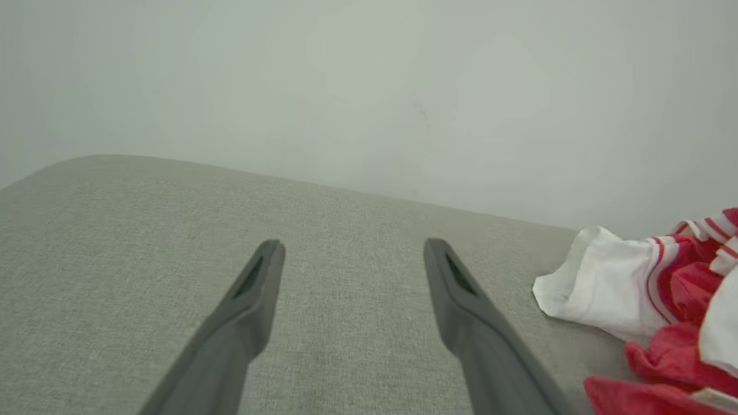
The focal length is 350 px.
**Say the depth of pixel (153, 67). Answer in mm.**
~502mm.

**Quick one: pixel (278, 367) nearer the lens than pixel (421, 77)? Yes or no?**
Yes.

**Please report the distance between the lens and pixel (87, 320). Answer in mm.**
~184mm.

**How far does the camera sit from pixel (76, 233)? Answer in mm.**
~243mm.

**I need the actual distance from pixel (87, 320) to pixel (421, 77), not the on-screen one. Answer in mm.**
~505mm.

